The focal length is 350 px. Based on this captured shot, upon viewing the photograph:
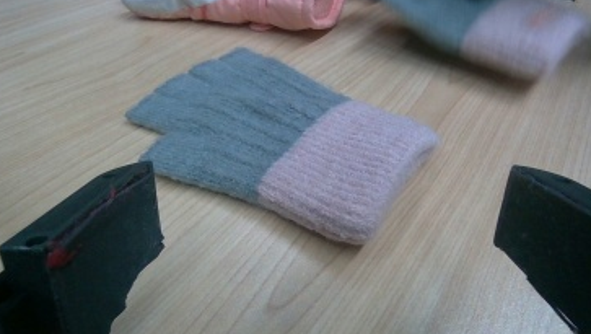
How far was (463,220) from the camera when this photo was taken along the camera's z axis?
15.3 cm

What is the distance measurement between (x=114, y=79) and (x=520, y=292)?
0.26 meters

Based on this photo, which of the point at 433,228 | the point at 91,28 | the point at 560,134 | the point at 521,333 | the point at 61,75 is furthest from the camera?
the point at 91,28

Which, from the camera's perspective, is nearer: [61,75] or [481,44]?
[481,44]

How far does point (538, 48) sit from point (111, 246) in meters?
0.24

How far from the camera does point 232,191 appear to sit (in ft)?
0.53

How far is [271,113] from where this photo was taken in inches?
7.53

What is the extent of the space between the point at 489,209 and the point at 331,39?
0.18m

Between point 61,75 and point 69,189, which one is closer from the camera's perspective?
point 69,189

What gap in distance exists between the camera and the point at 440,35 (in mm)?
233

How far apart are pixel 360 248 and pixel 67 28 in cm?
31.8

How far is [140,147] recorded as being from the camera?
0.621 feet

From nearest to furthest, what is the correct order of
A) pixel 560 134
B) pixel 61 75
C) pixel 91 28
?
pixel 560 134, pixel 61 75, pixel 91 28

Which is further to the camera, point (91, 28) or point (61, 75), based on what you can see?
point (91, 28)

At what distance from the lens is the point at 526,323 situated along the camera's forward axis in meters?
0.12

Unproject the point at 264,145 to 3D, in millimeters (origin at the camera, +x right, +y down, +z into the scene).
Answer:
(-15, -10, 173)

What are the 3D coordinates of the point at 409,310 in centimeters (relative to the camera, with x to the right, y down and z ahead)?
(4.0, 5.1, 12.5)

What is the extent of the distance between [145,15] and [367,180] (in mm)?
267

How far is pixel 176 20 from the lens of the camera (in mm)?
313

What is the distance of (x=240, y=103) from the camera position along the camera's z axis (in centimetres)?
20.0

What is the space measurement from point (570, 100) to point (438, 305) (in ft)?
0.58

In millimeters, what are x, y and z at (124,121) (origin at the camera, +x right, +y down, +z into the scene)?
(-100, -27, 206)

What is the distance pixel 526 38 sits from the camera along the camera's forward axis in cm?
21.4
